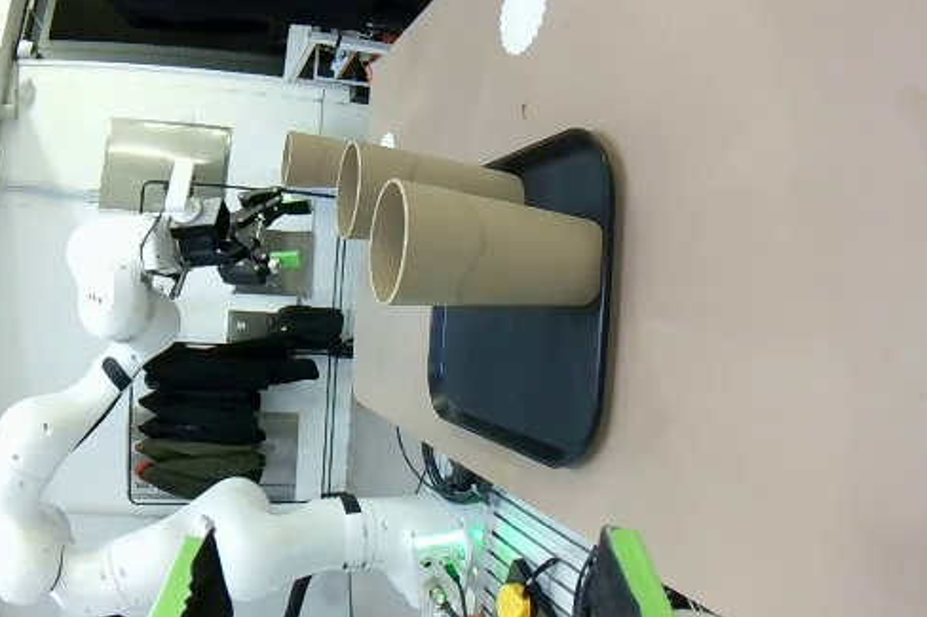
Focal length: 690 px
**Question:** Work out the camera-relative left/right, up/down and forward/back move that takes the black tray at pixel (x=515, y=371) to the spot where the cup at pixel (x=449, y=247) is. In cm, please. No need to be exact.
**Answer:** left: 8 cm / up: 8 cm / back: 18 cm

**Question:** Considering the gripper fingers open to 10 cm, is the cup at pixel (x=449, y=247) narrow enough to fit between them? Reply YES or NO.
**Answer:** YES

